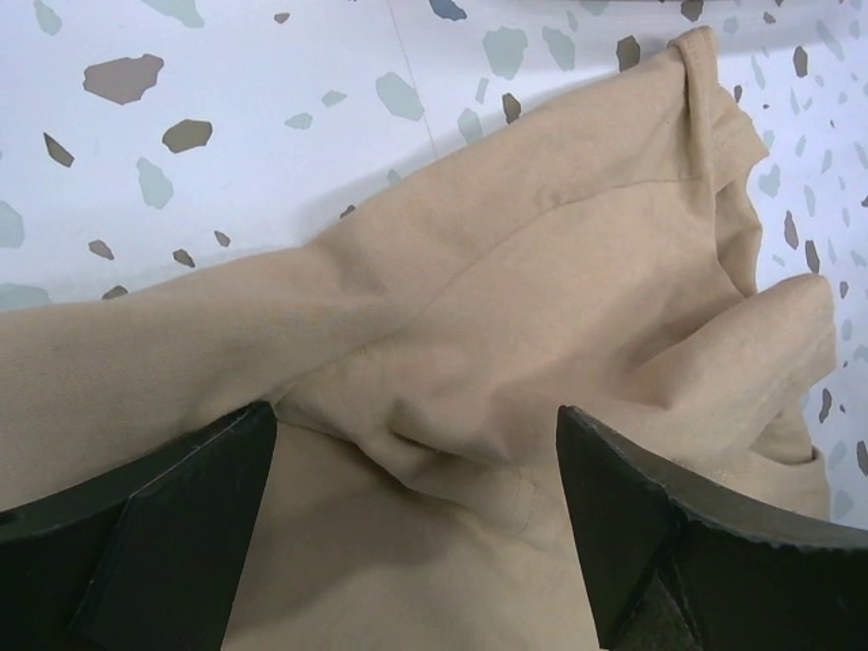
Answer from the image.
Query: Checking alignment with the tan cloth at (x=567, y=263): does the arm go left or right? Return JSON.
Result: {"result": "right"}
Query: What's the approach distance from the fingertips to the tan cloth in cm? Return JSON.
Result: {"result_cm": 7.1}
